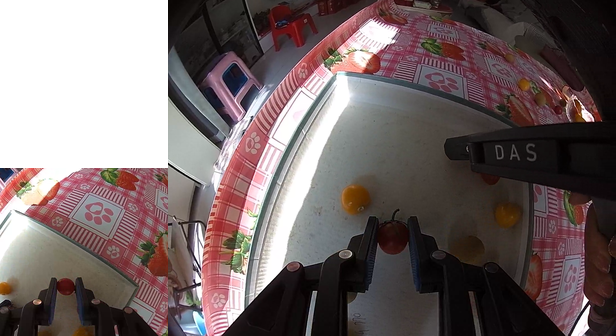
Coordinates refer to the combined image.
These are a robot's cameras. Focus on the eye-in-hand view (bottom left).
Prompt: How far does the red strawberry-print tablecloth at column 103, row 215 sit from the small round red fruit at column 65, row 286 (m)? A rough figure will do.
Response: Best guess: 0.12m.

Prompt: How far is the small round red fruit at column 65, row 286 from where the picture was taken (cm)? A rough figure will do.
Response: I'd say 11cm.

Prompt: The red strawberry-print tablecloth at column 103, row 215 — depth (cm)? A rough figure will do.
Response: Maybe 17cm.

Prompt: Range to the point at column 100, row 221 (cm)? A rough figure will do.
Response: It's roughly 16cm from the lens.

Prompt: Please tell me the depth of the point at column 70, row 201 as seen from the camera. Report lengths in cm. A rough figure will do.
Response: 18cm from the camera.

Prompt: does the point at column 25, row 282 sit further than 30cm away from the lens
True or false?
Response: False

